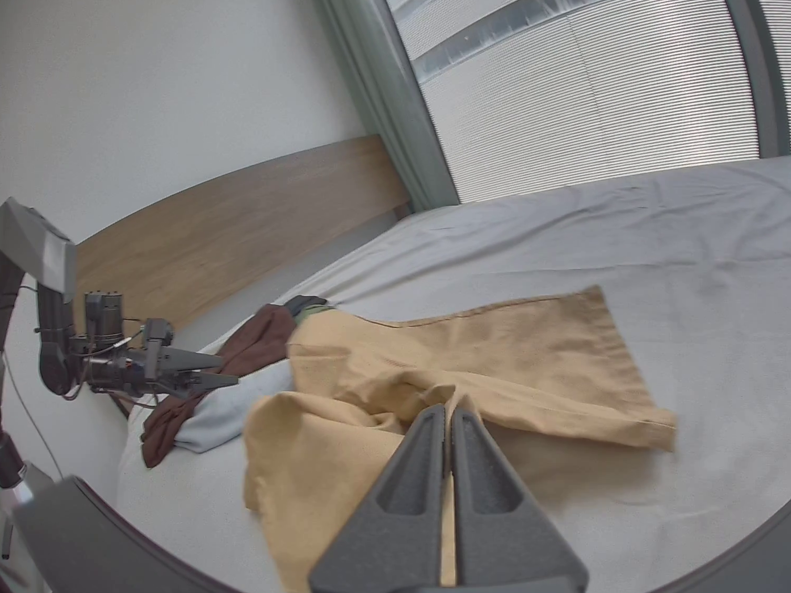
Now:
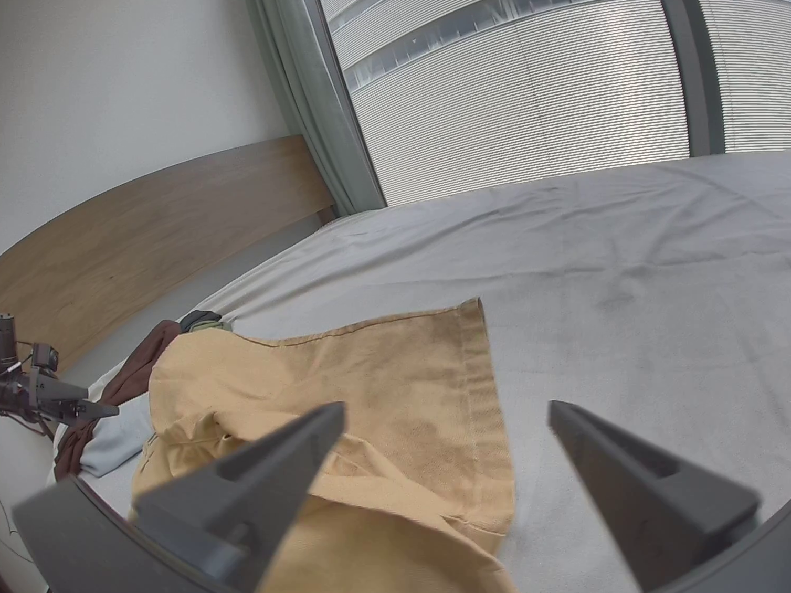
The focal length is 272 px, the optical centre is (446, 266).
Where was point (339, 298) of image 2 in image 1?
[452, 285]
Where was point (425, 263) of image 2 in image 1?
[530, 255]
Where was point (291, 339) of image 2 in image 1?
[415, 321]
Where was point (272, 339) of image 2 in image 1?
[393, 321]
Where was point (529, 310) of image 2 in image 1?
[642, 295]
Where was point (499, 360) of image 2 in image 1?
[626, 333]
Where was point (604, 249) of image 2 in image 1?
[695, 246]
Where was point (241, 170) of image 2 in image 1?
[325, 167]
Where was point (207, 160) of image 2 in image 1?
[293, 158]
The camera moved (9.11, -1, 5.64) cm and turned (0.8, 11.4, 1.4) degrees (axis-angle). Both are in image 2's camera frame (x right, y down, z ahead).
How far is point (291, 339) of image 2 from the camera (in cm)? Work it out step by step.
In image 1: (415, 321)
Lens distortion: too large to triangulate
Depth ≈ 35.2 cm
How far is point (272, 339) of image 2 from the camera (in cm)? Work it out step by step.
In image 1: (393, 321)
Lens distortion: too large to triangulate
Depth ≈ 36.9 cm
